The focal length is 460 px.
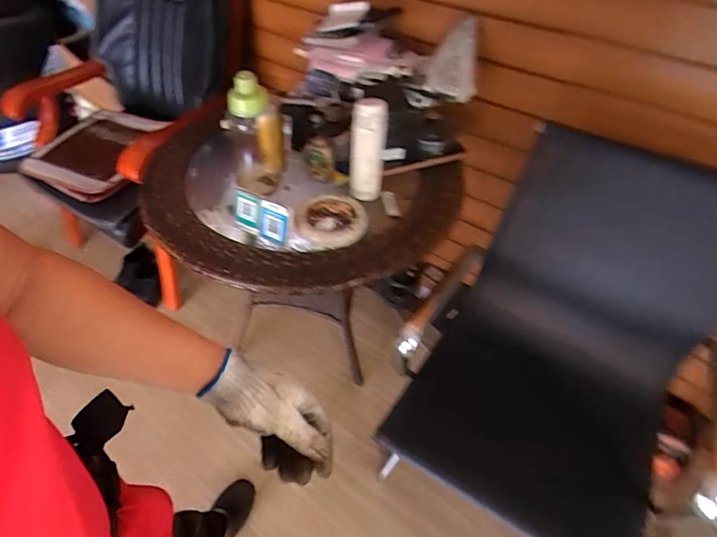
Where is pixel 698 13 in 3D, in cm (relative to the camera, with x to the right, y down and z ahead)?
(73.9, -56.0, 109.3)

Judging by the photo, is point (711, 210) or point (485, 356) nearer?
point (711, 210)

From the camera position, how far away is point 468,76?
119.6 cm

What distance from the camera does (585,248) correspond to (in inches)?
47.28

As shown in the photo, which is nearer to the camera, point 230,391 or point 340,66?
point 230,391

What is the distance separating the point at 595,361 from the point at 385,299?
2.487ft

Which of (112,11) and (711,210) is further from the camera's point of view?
(112,11)

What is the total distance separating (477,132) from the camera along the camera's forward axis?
130.0 cm

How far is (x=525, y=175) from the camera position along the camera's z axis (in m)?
1.194

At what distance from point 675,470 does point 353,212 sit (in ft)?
4.152

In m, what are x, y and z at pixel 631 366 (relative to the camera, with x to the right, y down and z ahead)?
(0.690, 0.250, 1.258)

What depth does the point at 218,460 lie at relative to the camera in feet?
4.353

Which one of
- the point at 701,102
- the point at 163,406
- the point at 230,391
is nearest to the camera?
the point at 230,391

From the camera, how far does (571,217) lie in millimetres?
1178

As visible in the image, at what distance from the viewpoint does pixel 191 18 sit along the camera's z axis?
1.266m

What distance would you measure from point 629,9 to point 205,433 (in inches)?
61.27

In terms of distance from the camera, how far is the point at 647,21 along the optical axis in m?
1.138

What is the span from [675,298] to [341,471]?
3.157 ft

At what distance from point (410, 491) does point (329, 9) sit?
1358 millimetres

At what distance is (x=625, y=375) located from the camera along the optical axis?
1.272 m

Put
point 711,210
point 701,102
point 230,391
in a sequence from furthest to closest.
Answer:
point 701,102 > point 711,210 > point 230,391

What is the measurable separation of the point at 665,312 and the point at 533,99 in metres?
0.605

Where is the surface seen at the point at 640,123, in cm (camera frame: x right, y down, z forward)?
(68.5, -35.7, 121.1)
